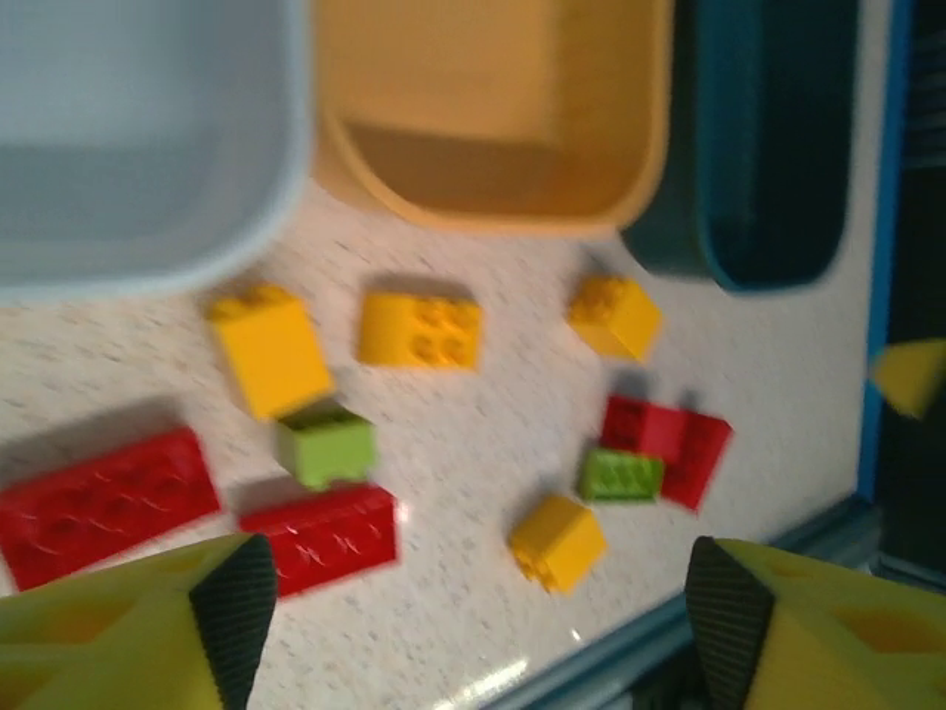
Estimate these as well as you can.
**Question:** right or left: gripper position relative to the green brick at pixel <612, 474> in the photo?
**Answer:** left

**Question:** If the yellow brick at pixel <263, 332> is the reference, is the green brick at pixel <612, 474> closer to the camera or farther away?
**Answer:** farther

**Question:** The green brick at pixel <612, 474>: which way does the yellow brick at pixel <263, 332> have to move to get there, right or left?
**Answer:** right

